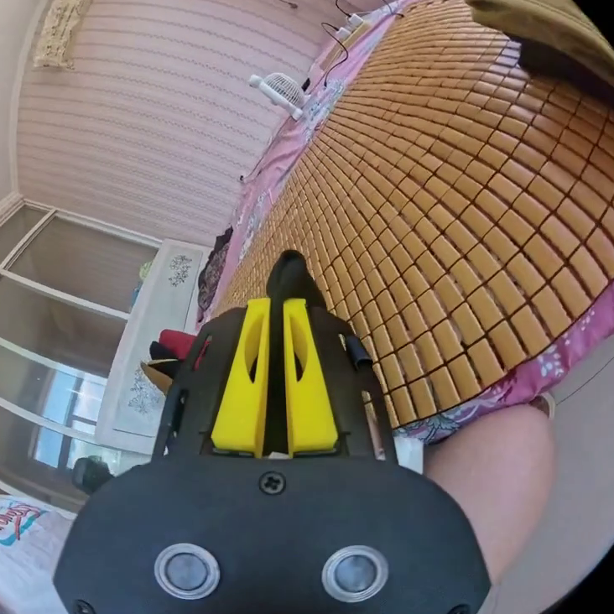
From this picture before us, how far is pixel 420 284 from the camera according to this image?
257 millimetres

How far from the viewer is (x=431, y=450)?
0.225 meters

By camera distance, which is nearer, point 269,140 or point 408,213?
point 408,213

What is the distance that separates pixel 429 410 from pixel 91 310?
77.58 inches

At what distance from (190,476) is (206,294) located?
1.605 m

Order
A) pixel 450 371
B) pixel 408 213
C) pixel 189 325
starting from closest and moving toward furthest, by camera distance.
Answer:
pixel 450 371 → pixel 408 213 → pixel 189 325

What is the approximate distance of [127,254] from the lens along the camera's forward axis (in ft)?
6.014

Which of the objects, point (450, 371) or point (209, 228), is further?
point (209, 228)

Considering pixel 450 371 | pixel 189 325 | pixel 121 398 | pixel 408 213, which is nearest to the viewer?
pixel 450 371

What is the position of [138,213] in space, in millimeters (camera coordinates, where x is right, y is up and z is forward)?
(-1542, 876, 1714)

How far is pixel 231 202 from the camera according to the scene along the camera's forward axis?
1.892 meters

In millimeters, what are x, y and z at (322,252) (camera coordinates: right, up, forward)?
(31, 104, 451)

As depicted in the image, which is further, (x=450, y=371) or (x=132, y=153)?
(x=132, y=153)

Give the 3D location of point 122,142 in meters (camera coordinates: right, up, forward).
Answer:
(-1.414, 1.326, 1.200)

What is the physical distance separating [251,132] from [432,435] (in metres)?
2.000

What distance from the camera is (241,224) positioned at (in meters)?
1.361

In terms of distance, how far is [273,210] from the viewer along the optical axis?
2.709 feet

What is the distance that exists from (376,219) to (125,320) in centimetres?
180.1

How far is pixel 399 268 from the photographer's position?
0.943 ft

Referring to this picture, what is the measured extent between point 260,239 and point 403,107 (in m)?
0.664

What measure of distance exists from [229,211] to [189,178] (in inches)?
18.52

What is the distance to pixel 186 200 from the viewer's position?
1.766 metres

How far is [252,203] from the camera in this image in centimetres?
124.7
